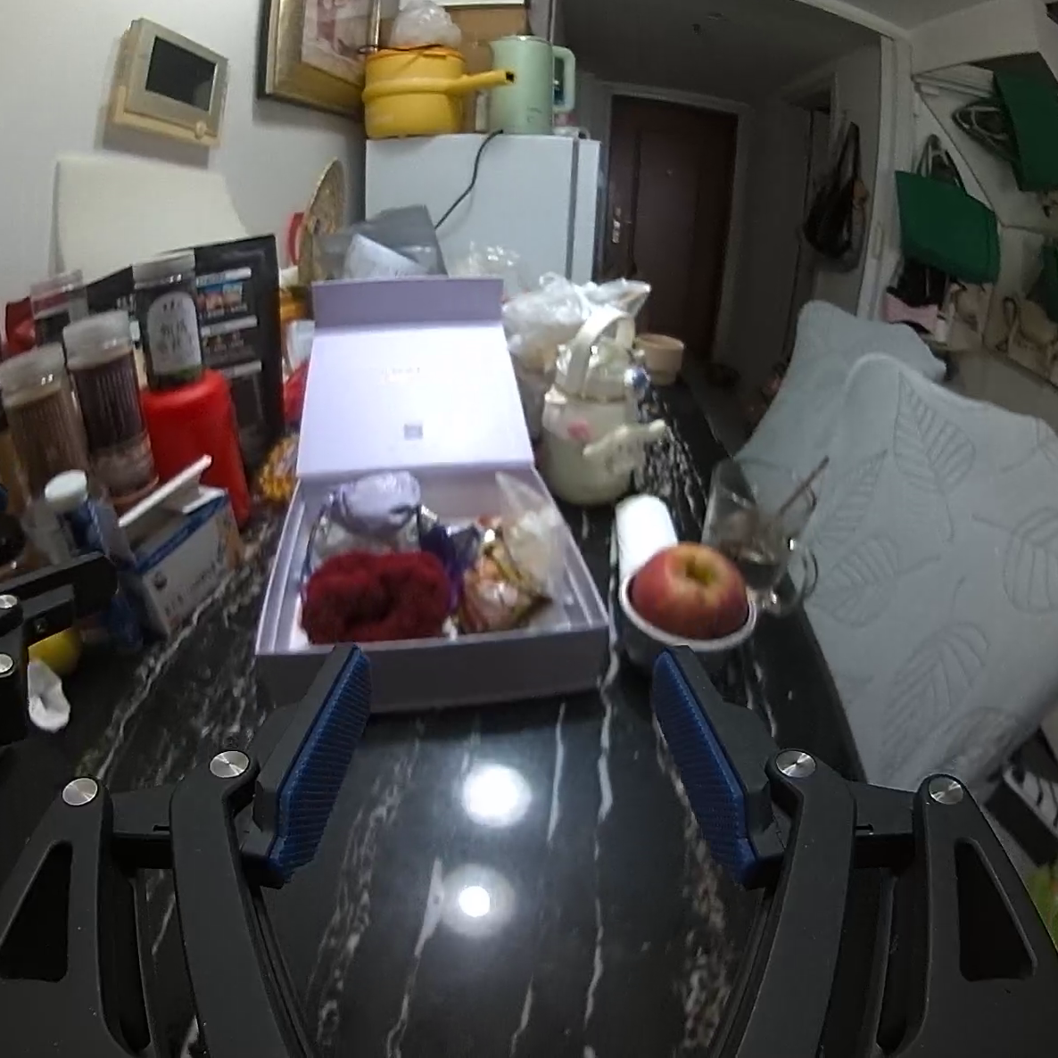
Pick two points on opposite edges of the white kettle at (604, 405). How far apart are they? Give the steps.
Real size ~ 19.4 cm
Edge pixels: (598, 504), (611, 308)
Apparent size = sqrt((611 - 598)**2 + (504 - 308)**2) = 196 px
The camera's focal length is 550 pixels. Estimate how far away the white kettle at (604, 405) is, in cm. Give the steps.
Distance = focal length * real size / apparent size = 550 * 19.4 / 196 = 54.4 cm
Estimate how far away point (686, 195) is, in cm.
329.6
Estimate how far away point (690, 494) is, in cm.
60.3
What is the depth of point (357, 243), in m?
0.697
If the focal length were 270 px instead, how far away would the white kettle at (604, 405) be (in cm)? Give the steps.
Distance = focal length * real size / apparent size = 270 * 19.4 / 196 = 26.7 cm
